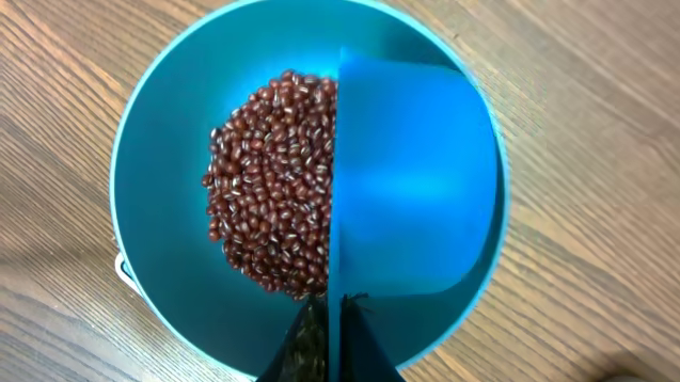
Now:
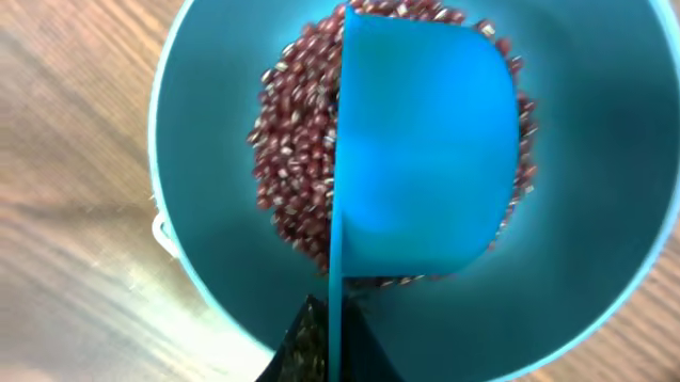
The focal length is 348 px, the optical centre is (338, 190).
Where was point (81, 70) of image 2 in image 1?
[48, 126]
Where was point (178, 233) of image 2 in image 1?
[135, 268]
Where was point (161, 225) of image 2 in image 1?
[122, 263]
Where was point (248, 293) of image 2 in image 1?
[196, 313]
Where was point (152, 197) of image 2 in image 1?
[114, 238]
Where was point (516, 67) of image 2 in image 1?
hidden
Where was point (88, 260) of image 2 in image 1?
[48, 303]
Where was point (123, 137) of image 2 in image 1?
[85, 183]
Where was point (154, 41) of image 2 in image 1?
[116, 99]
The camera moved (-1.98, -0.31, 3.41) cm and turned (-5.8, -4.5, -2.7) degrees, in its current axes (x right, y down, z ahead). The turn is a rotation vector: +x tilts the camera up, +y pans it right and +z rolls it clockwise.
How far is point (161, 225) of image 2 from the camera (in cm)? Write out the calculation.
Match in image 1: (122, 263)
Lens distortion: small
Without the rotation = (122, 263) rotated by (5.8, 4.5, 2.7) degrees = (159, 216)
Shift in y = 216 - 225 = -9 px, too small to triangulate
Estimated depth ≈ 22.4 cm
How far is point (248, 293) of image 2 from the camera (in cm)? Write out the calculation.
Match in image 1: (196, 313)
Lens distortion: small
Without the rotation = (196, 313) rotated by (5.8, 4.5, 2.7) degrees = (226, 266)
Shift in y = 266 - 293 = -27 px
Pixels from centre = 266 - 190 = 76 px
Depth = (focal length · move down - pixels from centre · move ahead) / shift = (348 · (-0.31) - 76 · 3.41) / (-27) = (-107.88 - 259.16) / (-27) = -367.04 / (-27) = 13.6 cm
